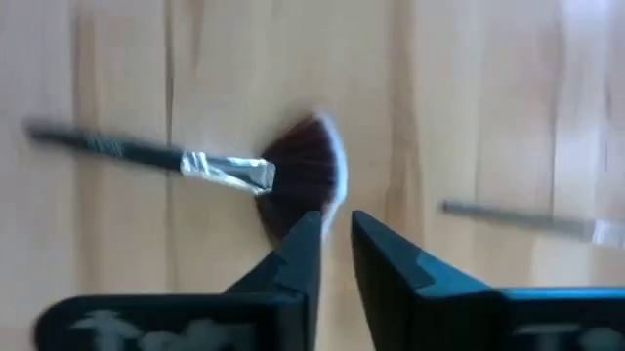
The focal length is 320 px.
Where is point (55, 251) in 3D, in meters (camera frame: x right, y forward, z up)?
(-0.128, 0.158, -0.039)

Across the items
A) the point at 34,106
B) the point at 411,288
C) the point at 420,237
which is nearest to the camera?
the point at 411,288

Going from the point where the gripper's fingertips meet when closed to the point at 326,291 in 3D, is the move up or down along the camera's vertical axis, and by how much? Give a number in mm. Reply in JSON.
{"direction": "down", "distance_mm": 49}

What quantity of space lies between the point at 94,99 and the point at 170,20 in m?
0.055

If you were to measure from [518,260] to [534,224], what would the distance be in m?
0.026

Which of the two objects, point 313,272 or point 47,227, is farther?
point 47,227

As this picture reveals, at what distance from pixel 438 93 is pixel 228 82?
0.120 meters

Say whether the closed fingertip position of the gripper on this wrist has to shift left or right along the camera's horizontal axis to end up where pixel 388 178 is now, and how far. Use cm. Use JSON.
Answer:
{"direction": "right", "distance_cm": 3.4}

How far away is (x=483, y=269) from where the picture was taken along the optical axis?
0.199m

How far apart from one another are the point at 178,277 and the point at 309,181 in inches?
3.41

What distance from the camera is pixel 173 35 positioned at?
0.161 meters

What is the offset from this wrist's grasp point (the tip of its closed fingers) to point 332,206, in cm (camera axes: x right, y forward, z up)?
(0.2, 7.1, 0.0)

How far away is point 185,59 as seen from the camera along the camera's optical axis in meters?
0.163

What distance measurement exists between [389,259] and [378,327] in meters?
0.021

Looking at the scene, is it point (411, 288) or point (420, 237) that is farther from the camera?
point (420, 237)

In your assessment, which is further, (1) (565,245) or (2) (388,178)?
(1) (565,245)

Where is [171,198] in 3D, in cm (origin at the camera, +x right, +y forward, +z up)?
(-7.3, 16.6, -1.3)

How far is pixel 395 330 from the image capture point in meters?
0.070

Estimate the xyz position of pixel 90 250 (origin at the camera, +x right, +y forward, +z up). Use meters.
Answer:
(-0.112, 0.161, -0.039)

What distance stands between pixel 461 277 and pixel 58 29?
197mm

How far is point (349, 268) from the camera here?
0.185 meters

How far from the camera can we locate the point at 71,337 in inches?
1.34

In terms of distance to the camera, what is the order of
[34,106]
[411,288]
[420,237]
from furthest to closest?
[420,237] → [34,106] → [411,288]

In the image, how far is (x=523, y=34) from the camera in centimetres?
19.3

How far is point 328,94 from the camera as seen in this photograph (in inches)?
6.93

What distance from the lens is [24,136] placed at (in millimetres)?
153

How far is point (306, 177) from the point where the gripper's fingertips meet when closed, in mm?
70
